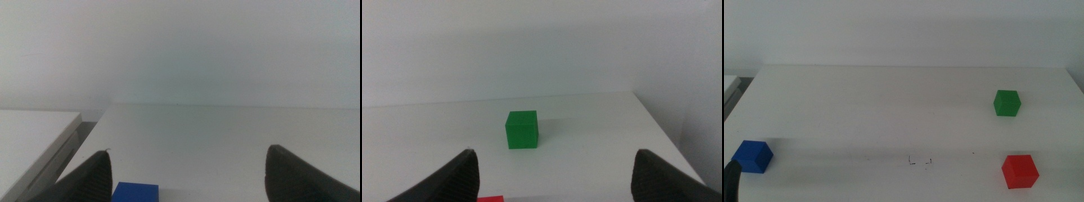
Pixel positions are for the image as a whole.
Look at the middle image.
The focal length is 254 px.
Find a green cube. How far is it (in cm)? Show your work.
Pixel: (521, 130)
Opposite edges: (520, 111), (522, 148)
Apparent size = √((522 − 520)² + (148 − 111)²) = 37 px
True size ≈ 6.7 cm
Distance from the camera = focal length × true size / apparent size = 254 × 6.7 / 37 = 46.0 cm
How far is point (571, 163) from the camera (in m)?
0.409
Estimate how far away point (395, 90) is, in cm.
64.6
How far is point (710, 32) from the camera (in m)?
0.549
